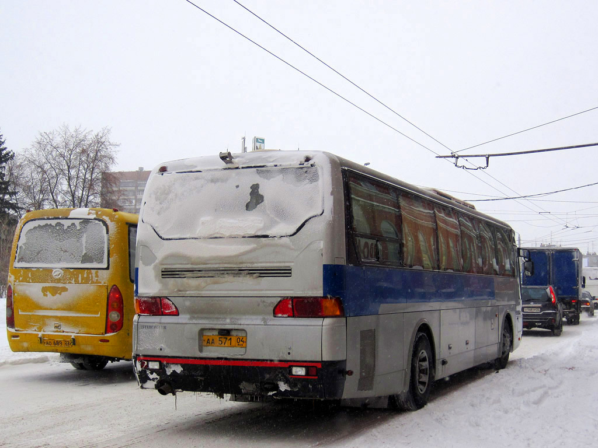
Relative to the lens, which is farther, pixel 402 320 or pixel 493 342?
pixel 493 342

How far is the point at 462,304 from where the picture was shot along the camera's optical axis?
9820 millimetres

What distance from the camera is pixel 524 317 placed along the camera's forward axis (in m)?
22.3

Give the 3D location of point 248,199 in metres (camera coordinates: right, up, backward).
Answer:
(-0.49, 0.24, -6.47)

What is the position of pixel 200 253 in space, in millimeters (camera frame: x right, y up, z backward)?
(-959, -286, -6457)

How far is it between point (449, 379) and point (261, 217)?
6087 millimetres

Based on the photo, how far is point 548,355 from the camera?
46.2 ft

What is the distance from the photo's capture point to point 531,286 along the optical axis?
22469 millimetres

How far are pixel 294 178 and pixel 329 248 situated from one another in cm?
82

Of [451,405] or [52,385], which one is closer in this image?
[451,405]

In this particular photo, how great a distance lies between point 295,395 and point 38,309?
206 inches

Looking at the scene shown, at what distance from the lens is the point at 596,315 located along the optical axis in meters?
41.1

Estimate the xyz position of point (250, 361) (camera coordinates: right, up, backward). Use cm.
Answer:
(-44, -126, -612)

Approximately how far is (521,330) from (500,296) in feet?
7.66

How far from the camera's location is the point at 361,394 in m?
6.36

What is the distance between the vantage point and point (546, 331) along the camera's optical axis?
2525cm

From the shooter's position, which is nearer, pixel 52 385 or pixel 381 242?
pixel 381 242

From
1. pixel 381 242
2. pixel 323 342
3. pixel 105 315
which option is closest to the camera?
pixel 323 342

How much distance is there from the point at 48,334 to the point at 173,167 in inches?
157

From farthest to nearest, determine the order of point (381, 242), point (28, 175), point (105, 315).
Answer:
1. point (28, 175)
2. point (105, 315)
3. point (381, 242)

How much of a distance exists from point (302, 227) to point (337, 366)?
129cm

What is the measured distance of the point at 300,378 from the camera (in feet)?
19.5

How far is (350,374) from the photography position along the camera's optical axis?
6105mm
